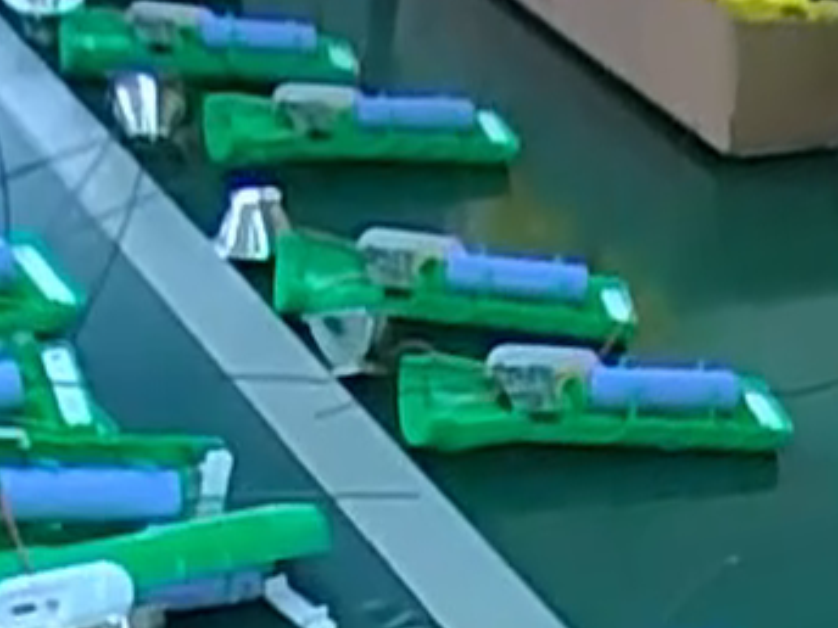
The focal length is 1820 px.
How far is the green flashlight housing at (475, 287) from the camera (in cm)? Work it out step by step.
Endpoints: (273, 267), (631, 300)
Physical size ≈ 16.5 cm
Size in pixels = √((631 - 273)² + (300 - 267)²) = 360 px
Distance = focal length × physical size / size in pixels = 1820 × 16.5 / 360 = 83.4 cm
